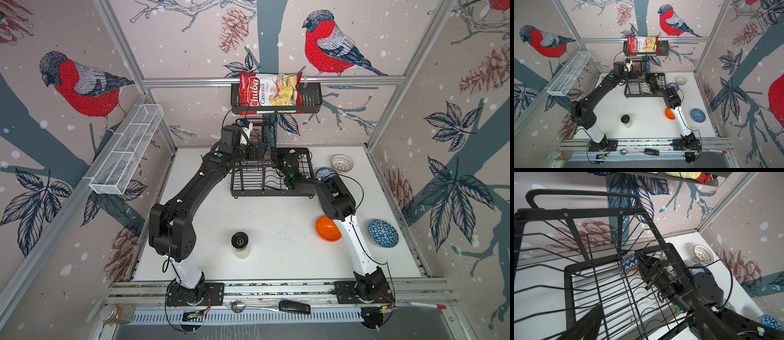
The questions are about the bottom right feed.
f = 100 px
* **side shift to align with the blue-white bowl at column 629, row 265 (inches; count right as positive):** -2
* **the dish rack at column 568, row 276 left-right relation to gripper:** left
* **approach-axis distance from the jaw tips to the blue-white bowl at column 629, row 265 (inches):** 7
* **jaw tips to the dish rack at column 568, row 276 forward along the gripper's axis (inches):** 7
